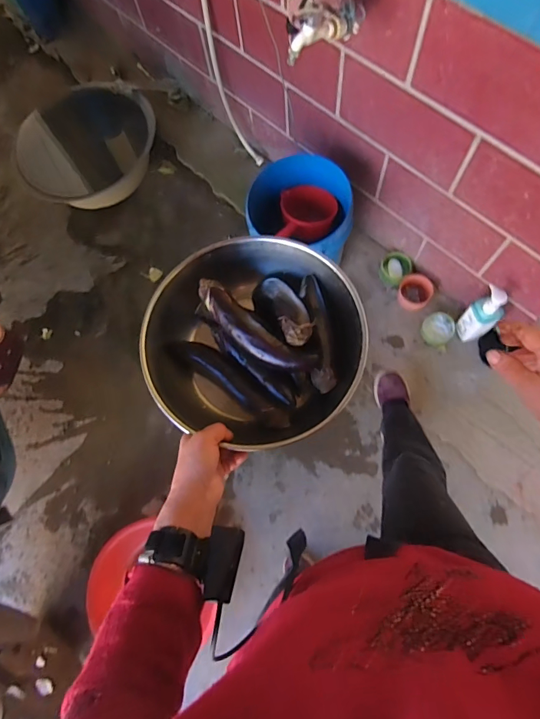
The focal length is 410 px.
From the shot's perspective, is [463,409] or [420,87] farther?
[463,409]

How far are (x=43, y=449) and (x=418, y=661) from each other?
5.192 feet

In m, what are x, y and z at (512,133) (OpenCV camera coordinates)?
(0.500, -0.468, 0.856)

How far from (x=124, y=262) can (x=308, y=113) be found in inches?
36.33

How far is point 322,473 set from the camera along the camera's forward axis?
4.520ft

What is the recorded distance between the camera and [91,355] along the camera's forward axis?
1589 mm

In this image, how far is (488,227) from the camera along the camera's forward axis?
108.5cm

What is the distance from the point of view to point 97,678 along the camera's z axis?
1.121ft

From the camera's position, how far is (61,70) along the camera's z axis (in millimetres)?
2203

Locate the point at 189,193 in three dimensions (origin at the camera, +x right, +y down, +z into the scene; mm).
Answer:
(-338, -700, 1724)

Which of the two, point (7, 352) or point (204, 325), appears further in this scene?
point (7, 352)

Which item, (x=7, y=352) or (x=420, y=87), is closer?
(x=420, y=87)

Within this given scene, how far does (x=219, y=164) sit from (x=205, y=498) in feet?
5.614

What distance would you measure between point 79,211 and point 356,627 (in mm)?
1947

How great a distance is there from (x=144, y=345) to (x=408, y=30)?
0.868 metres

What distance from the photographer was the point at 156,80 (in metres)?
1.932

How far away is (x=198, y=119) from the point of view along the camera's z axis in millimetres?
1826

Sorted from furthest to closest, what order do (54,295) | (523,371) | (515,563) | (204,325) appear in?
(54,295), (515,563), (204,325), (523,371)

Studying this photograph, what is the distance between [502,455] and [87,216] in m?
1.855

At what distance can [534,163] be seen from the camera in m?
0.865

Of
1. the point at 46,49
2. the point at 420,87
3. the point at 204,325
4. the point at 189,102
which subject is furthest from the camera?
the point at 46,49

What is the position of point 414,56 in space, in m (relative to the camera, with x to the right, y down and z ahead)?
(0.315, -0.662, 0.900)

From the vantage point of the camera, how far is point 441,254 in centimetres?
132.4
